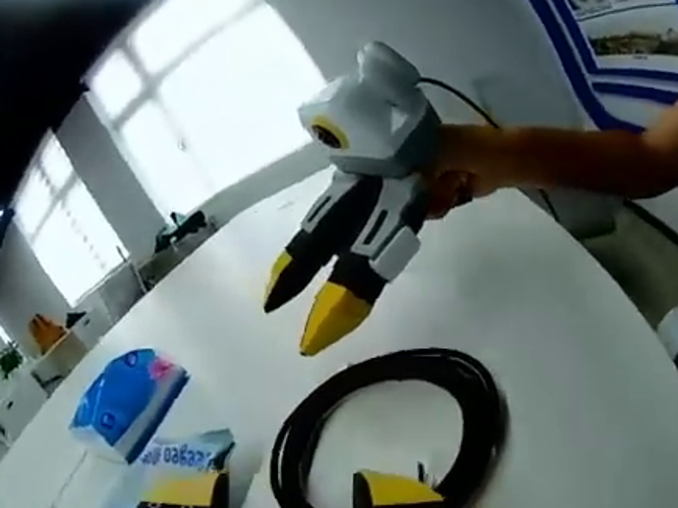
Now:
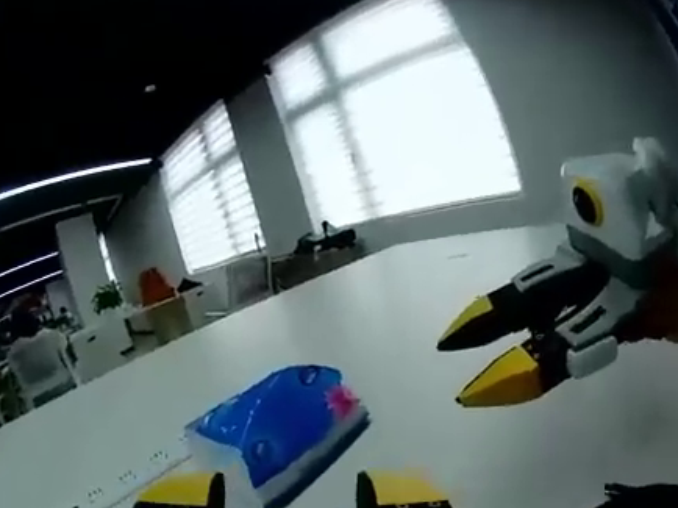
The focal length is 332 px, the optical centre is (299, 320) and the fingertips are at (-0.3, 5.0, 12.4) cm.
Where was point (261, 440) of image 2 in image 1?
[104, 413]
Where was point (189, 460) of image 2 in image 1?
[87, 453]
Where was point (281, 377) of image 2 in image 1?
[112, 366]
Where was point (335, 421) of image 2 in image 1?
[158, 384]
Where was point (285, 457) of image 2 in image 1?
[126, 419]
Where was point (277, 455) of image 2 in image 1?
[119, 420]
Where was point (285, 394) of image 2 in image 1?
[116, 377]
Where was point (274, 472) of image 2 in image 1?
[122, 432]
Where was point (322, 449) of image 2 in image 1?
[154, 406]
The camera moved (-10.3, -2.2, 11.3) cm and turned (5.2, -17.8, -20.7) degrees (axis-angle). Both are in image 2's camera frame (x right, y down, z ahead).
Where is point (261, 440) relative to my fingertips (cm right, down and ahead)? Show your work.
Same point in image 1: (104, 413)
Lens distortion: too large to triangulate
Depth ≈ 23.0 cm
Right of the camera ≈ -2.8 cm
Down from the camera ≈ 8.8 cm
Offset = (right, down, depth) - fingertips = (-2.8, 8.8, 23.0) - (-0.3, 5.0, 12.4) = (-2.5, 3.8, 10.6) cm
Would closing now pinch that exact spot? no
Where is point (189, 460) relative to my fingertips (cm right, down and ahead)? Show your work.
Same point in image 1: (87, 453)
Lens distortion: too large to triangulate
Depth ≈ 30.9 cm
Right of the camera ≈ -11.4 cm
Down from the camera ≈ 14.5 cm
Offset = (right, down, depth) - fingertips = (-11.4, 14.5, 30.9) - (-0.3, 5.0, 12.4) = (-11.1, 9.5, 18.5) cm
Would closing now pinch that exact spot? no
